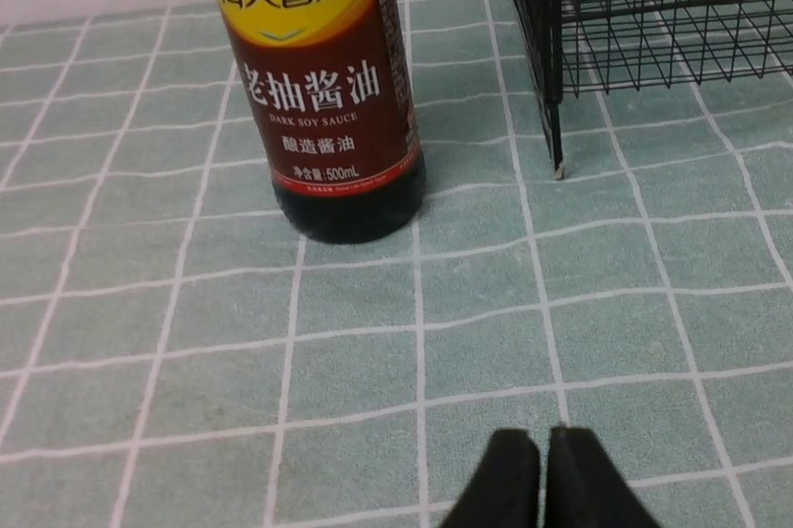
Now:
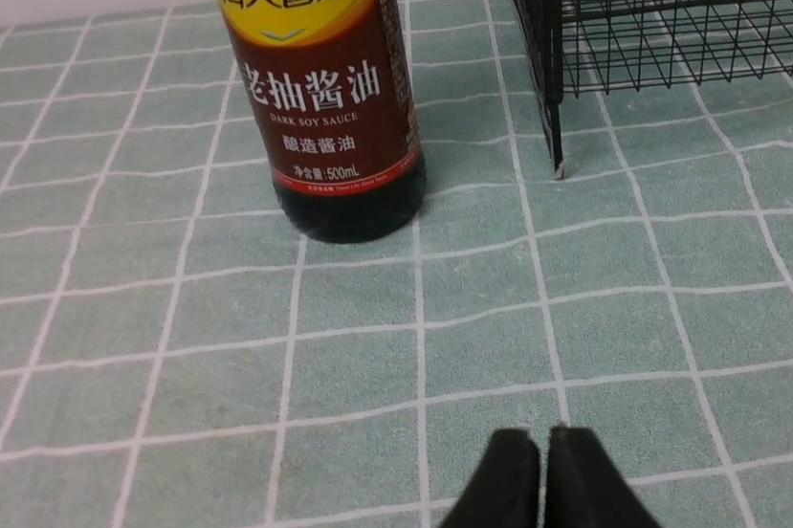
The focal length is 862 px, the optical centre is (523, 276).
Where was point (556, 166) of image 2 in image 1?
[556, 167]
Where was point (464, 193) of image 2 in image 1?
[463, 194]
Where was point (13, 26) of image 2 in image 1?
[12, 26]
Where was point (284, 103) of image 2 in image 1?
[283, 104]
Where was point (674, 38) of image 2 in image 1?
[674, 38]
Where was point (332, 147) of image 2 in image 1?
[331, 148]
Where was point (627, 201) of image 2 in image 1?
[628, 202]
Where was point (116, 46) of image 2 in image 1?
[115, 46]
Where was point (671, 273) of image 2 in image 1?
[672, 274]
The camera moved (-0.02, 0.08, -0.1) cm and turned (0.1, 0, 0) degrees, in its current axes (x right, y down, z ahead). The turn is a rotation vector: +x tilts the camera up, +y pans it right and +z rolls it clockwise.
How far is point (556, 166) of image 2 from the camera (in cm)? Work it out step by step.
In image 1: (556, 167)
Lens distortion: small
Corrected for the turn = (556, 167) rotated by (-0.1, 0, 0) degrees = (556, 169)
Disparity in y = 169 - 166 = 3 px, too small to triangulate
Depth by eye ≈ 37.6 cm
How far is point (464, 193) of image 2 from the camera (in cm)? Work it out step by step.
In image 1: (463, 194)
Lens distortion: small
Corrected for the turn = (463, 194) rotated by (-0.1, 0, 0) degrees = (463, 196)
Disparity in y = 196 - 193 = 3 px, too small to triangulate
Depth by eye ≈ 36.9 cm
